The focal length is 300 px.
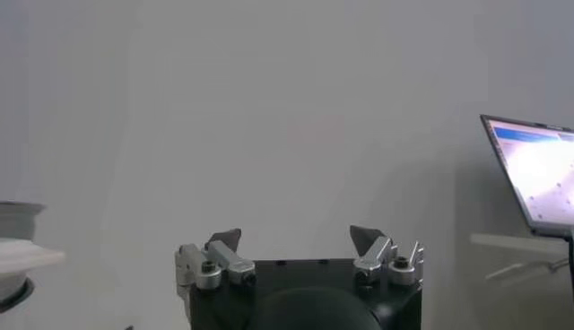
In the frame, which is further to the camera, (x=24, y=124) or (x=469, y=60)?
(x=469, y=60)

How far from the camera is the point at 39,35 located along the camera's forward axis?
0.447 m

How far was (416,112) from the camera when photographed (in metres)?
0.602

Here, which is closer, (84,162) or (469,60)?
(84,162)

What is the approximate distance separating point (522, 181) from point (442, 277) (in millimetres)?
229

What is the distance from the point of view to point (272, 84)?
0.539 meters

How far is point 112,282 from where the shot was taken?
0.472m

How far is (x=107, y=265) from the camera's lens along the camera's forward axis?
0.473 meters

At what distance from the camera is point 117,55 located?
1.561ft

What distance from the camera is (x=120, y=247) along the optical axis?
0.479 m

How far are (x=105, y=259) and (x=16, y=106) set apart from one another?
266mm

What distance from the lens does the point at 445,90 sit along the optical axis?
62.1 cm

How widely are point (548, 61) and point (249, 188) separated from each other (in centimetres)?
74.7

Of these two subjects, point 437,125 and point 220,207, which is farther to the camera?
point 437,125

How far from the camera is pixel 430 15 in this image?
0.622 m

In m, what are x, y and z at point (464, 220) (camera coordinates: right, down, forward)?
(0.354, 0.105, 0.602)

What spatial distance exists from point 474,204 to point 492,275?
16.7 centimetres

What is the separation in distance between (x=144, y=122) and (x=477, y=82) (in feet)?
2.208

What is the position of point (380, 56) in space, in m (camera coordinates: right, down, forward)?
(0.180, -0.222, 0.591)

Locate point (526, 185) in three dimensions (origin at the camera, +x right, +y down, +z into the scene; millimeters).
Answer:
(411, 29, 514)

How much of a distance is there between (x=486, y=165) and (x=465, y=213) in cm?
11.7
